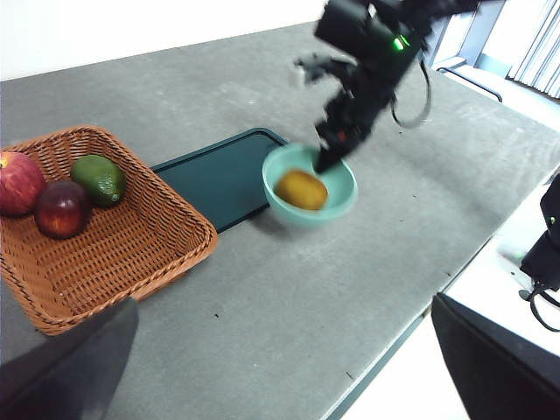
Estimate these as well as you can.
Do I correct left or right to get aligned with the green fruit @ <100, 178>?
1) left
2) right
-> 1)
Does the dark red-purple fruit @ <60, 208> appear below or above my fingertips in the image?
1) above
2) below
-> 1)
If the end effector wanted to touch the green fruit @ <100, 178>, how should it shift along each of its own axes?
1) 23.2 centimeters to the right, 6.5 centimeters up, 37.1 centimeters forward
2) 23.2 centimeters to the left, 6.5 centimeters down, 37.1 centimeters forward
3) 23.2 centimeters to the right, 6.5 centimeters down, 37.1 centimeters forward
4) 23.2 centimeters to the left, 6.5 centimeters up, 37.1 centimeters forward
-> 2)
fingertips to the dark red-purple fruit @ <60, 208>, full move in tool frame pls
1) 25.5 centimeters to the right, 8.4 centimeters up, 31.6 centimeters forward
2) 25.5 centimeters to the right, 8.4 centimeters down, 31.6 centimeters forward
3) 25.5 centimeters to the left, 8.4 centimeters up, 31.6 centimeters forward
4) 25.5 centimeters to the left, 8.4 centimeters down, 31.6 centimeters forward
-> 4)
